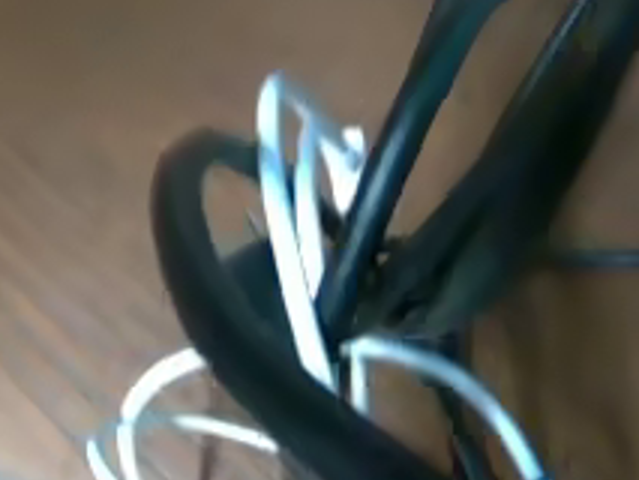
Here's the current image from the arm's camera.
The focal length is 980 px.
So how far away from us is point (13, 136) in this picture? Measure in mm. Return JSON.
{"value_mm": 269}
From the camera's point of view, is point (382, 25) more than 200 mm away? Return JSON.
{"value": true}
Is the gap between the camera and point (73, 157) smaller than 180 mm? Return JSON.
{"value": false}
